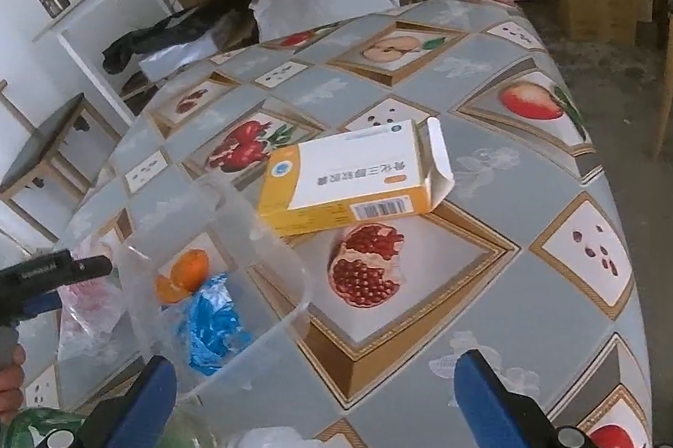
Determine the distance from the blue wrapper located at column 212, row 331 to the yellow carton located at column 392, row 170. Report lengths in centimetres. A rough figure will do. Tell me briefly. Roughly 15 cm.
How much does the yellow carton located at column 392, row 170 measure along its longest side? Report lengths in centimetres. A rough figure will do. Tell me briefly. close to 13 cm
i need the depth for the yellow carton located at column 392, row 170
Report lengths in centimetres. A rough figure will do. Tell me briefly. About 24 cm from the camera.
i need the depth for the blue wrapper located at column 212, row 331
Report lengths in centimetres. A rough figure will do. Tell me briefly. 21 cm or so.
